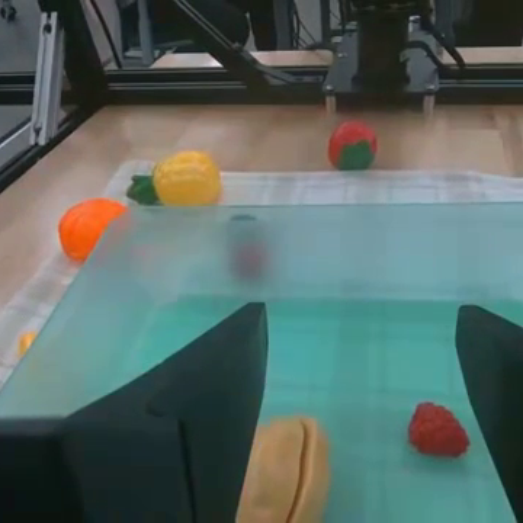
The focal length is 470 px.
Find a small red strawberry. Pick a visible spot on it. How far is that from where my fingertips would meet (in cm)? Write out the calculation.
Where the fingertips would meet: at (359, 341), depth ≈ 10.9 cm
Small red strawberry: at (438, 435), depth ≈ 21.1 cm
Forward = object depth − fingertip depth = 21.1 − 10.9 = 10.2 cm
Right of the fingertips ≈ 4.5 cm
Down from the fingertips ≈ 6.0 cm
Straight-line distance = √(forward² + right² + down²) = √(10.2² + 4.5² + 6.0²) = 12.7 cm
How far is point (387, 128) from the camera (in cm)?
48.8
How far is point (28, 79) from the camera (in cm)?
63.2
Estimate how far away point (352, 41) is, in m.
0.586
